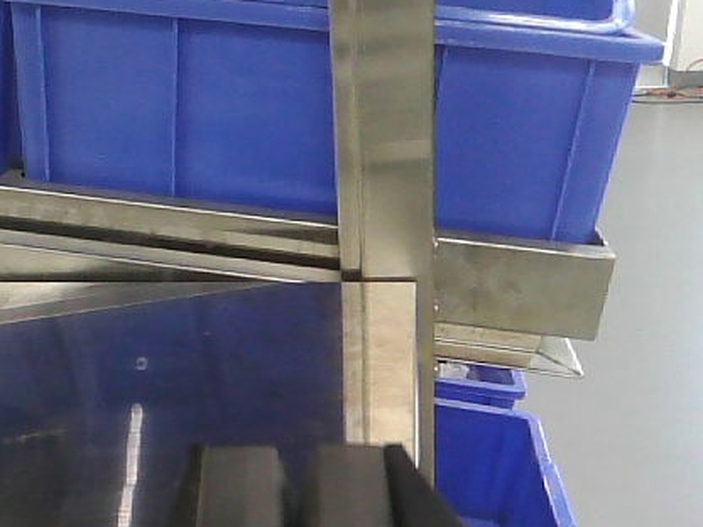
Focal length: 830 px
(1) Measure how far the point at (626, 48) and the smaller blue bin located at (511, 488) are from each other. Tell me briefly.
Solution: ~78cm
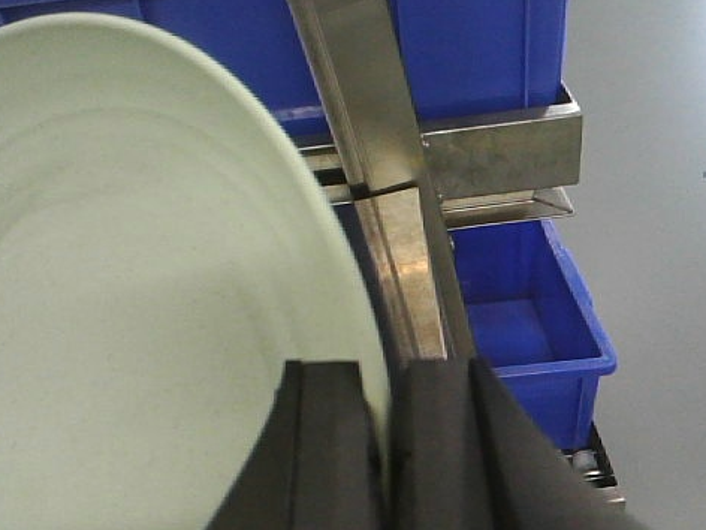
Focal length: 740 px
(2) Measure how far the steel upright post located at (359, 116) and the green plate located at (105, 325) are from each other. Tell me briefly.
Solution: ~38cm
